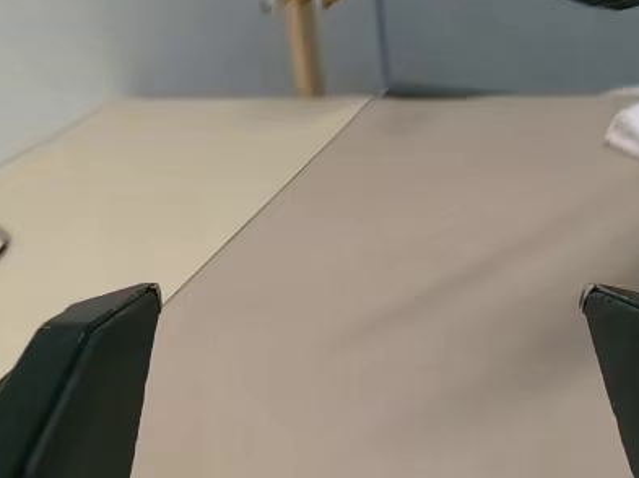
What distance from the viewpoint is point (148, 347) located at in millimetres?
95

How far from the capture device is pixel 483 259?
1.402 ft

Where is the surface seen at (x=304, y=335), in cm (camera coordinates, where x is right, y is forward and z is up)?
(-1.0, 38.0, -5.8)

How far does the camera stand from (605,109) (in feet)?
2.091

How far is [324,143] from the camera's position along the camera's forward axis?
66.7cm

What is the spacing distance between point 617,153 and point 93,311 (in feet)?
1.810

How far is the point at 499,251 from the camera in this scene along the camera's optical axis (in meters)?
0.435

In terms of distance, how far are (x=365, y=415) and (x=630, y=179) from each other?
1.058 feet

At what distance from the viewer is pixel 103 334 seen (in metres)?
0.076

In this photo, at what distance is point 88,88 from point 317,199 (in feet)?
1.466

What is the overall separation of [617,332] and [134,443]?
73mm

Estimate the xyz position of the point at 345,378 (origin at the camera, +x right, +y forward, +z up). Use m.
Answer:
(0.013, 0.340, -0.075)

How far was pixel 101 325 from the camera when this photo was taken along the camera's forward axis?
0.078 meters

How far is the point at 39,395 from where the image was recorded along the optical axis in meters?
0.065

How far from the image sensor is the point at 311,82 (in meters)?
0.792

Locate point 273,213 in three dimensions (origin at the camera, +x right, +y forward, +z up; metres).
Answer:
(-0.040, 0.539, 0.021)
